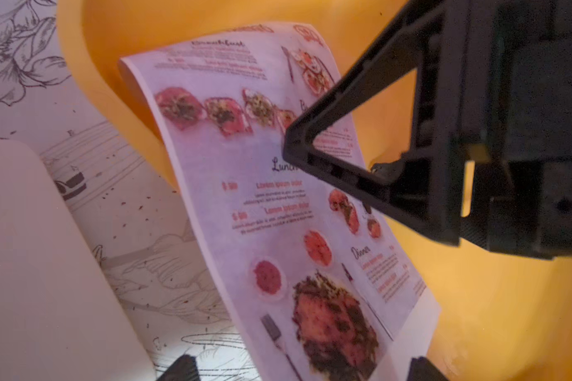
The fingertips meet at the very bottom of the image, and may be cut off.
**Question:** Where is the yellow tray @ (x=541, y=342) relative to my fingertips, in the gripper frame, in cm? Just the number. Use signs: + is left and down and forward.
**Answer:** [-17.2, 8.2, 7.9]

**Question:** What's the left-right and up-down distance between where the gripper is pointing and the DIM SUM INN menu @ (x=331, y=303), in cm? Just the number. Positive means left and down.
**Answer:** [-1.0, -0.7]

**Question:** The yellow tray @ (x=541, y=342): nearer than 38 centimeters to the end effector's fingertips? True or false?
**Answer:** True

